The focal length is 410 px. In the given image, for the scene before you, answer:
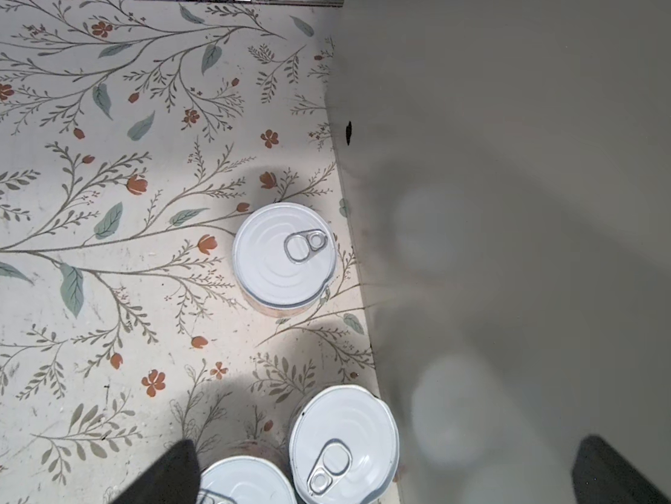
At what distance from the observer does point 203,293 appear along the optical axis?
13.89 inches

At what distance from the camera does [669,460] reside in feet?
0.306

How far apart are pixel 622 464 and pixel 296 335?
29.2 centimetres

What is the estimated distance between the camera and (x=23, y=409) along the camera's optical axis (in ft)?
1.049

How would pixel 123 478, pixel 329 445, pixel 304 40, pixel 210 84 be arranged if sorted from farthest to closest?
1. pixel 304 40
2. pixel 210 84
3. pixel 123 478
4. pixel 329 445

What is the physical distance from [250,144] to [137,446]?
0.241 metres

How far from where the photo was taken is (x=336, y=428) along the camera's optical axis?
0.287m

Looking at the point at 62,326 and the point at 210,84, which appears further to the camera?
the point at 210,84

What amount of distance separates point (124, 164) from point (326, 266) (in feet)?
0.645

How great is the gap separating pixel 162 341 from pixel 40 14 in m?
0.292

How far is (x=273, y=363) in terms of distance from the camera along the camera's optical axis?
348mm

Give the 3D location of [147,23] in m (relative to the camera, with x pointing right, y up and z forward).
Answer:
(-0.174, 0.202, 0.399)

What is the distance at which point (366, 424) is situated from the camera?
29.0 cm

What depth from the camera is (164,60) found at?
1.292 feet

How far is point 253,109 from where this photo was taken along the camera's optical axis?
0.396m

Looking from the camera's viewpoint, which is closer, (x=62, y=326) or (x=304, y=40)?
(x=62, y=326)

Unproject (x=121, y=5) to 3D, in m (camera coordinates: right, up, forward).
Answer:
(-0.196, 0.217, 0.399)

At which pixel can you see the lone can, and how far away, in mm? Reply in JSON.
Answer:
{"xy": [285, 255], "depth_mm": 308}
